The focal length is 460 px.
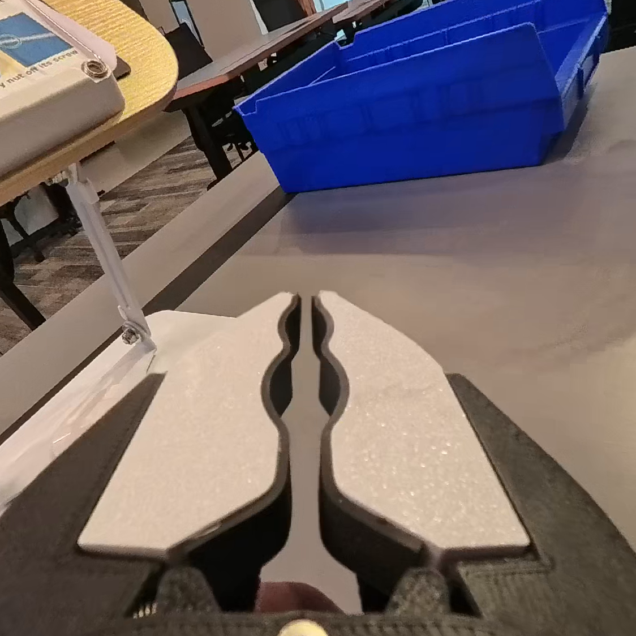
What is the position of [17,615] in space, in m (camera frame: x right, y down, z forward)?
(-0.037, 0.036, 0.053)

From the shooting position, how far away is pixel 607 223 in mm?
284

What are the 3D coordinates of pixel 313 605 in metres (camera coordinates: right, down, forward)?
(-0.003, 0.107, 0.165)

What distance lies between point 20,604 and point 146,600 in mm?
15

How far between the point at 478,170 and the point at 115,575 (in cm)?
40.5

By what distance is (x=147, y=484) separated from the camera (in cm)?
7.0

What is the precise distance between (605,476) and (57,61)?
31.2 cm

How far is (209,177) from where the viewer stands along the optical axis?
3799 millimetres

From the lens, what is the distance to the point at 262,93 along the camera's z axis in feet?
1.633

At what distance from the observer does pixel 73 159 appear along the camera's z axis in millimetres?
224

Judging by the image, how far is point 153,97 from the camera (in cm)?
25.1

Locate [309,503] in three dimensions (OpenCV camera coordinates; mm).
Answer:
(-5, 83, 201)

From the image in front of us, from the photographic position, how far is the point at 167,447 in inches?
2.99

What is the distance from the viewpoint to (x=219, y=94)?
2.445 meters

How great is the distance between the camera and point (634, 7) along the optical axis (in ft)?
4.441
